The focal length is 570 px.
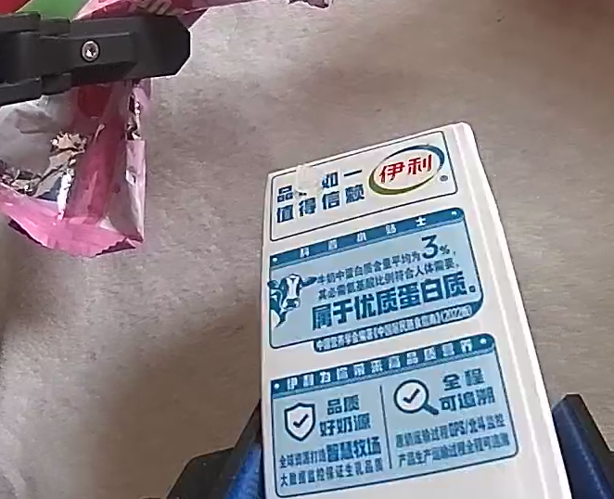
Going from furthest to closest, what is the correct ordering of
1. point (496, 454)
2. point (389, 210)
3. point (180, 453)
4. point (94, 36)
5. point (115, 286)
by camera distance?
point (115, 286) > point (180, 453) > point (94, 36) > point (389, 210) > point (496, 454)

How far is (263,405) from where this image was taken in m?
0.103

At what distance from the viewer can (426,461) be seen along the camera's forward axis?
3.35 inches

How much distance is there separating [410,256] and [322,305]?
1.9cm

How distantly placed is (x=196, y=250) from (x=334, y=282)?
92mm

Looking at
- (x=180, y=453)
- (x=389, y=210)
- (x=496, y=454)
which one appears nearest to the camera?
(x=496, y=454)

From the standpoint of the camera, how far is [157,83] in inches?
9.23

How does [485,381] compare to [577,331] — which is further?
[577,331]

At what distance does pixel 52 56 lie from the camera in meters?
0.118

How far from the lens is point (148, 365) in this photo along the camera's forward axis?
0.184 meters

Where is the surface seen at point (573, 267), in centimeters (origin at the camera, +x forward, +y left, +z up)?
(13.6, -6.9, -0.5)

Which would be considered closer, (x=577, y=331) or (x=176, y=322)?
(x=577, y=331)

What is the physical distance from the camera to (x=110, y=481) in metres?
0.176

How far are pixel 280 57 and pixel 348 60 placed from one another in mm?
30

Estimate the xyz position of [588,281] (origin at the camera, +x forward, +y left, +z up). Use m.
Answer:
(0.133, -0.072, -0.008)

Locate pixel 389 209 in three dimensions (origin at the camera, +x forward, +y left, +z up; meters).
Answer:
(0.115, -0.017, 0.008)

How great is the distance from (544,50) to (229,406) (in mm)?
148

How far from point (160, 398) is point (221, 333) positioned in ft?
0.101

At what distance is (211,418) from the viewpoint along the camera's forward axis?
167 millimetres

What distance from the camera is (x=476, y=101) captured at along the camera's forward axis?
16.6 cm

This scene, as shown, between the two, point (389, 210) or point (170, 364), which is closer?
point (389, 210)

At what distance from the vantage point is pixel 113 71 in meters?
0.147

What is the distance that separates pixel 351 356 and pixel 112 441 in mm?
120
